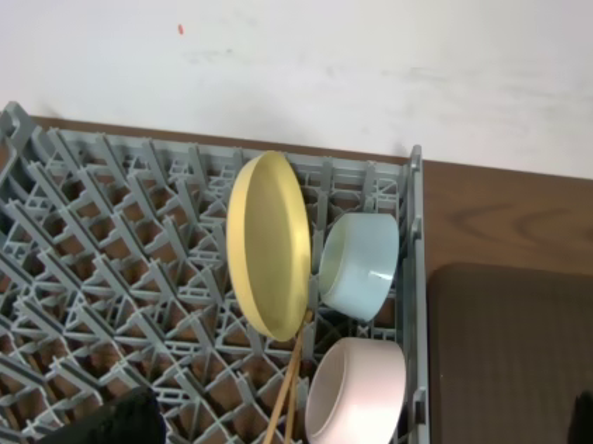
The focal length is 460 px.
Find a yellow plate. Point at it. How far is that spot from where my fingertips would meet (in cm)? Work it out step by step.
Where the fingertips would meet: at (356, 415), depth ≈ 9.5 cm
Yellow plate: at (267, 229), depth ≈ 45.7 cm
Forward = object depth − fingertip depth = 45.7 − 9.5 = 36.2 cm
Right of the fingertips ≈ -9.2 cm
Down from the fingertips ≈ -5.8 cm
Straight-line distance = √(forward² + right² + down²) = √(36.2² + (-9.2)² + (-5.8)²) = 37.8 cm
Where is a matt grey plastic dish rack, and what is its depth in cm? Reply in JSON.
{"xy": [77, 309], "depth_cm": 48.2}
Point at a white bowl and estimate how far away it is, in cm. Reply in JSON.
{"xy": [354, 399], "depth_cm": 36.7}
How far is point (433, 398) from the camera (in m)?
0.499
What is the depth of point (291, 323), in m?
0.469
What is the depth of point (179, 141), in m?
0.657
